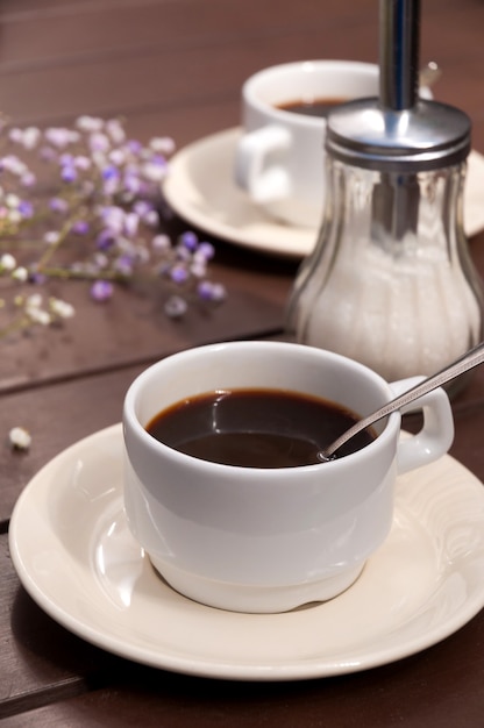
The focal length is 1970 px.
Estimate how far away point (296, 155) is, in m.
0.94
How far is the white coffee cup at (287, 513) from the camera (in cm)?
65.5
